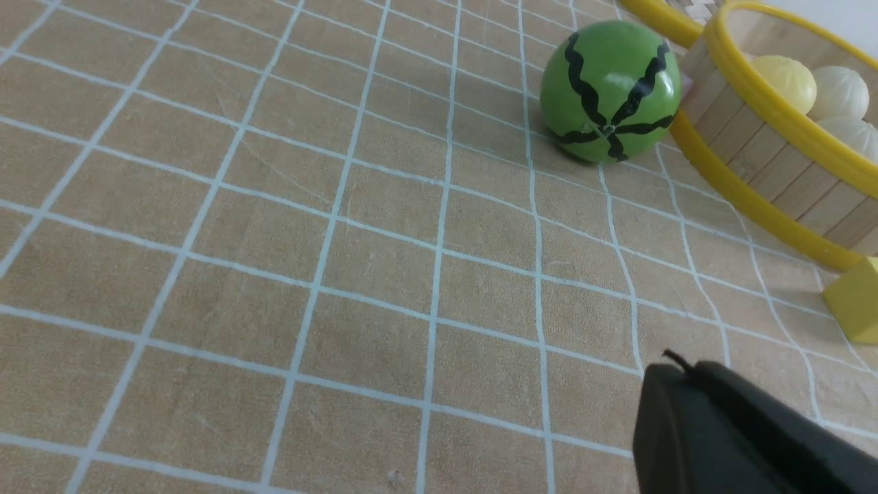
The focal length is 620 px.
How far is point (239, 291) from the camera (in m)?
0.225
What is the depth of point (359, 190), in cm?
28.1
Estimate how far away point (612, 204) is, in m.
0.347
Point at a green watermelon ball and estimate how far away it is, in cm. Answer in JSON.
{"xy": [611, 91], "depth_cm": 31.8}
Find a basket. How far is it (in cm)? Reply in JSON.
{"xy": [793, 179], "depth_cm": 37.4}
